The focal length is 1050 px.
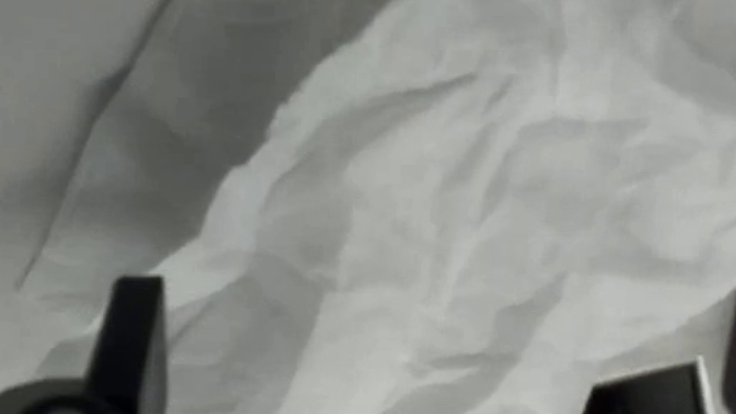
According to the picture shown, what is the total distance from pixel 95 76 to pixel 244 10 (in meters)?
0.04

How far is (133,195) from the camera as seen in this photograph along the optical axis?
0.23m

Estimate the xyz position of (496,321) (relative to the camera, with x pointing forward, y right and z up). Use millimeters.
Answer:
(253, 30, -27)

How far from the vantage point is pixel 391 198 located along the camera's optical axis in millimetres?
236

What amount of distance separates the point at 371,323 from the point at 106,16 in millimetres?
91

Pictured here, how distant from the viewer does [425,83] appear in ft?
0.76

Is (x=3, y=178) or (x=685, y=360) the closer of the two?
(x=3, y=178)

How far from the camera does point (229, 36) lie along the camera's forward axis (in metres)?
0.23

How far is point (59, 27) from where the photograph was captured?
0.22 meters

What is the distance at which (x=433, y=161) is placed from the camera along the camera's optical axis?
0.24 metres

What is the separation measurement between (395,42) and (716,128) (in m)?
0.07

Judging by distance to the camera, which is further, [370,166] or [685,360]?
[685,360]

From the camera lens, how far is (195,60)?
0.745ft

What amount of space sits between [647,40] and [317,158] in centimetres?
7.5

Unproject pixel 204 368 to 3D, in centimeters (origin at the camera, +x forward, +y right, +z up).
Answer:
(24.1, -3.8, -3.8)

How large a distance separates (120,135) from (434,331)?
0.286 feet

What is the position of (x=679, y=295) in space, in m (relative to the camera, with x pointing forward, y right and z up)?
(0.253, 0.071, -0.021)

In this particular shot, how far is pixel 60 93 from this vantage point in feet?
0.75

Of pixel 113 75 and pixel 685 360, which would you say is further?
pixel 685 360

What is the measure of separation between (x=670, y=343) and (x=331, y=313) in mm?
82

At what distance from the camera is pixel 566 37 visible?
9.16 inches
